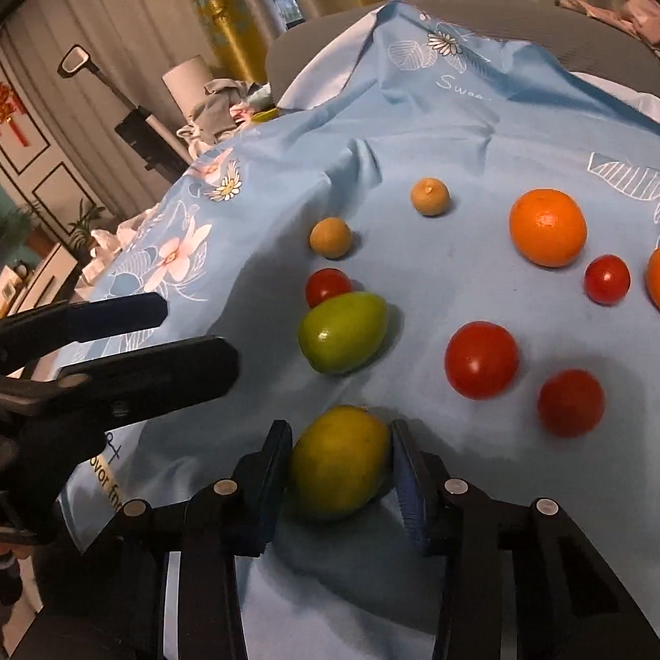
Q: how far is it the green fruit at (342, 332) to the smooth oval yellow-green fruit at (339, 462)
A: Just about 5.4 cm.
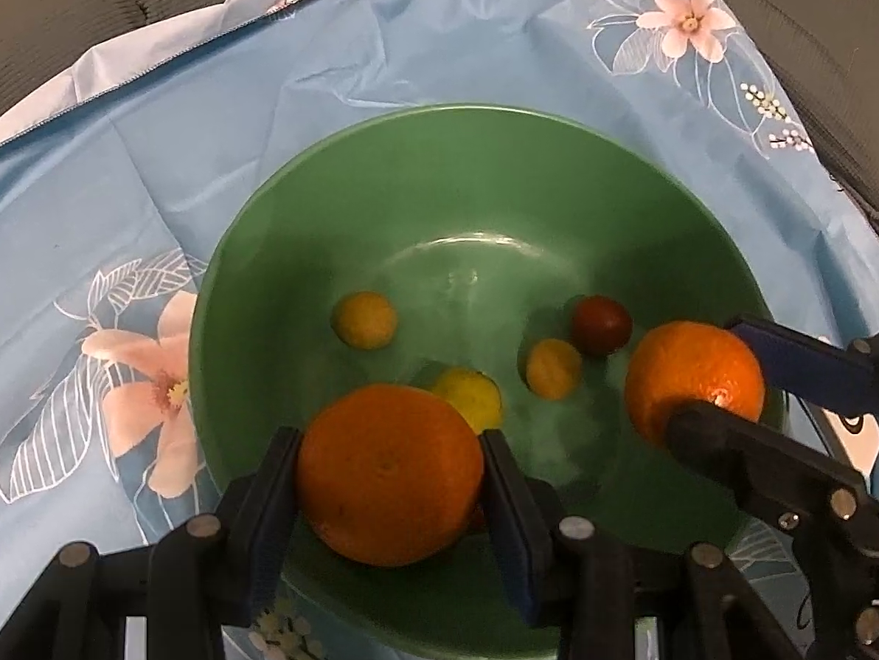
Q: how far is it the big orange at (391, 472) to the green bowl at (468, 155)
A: Just about 15.5 cm.
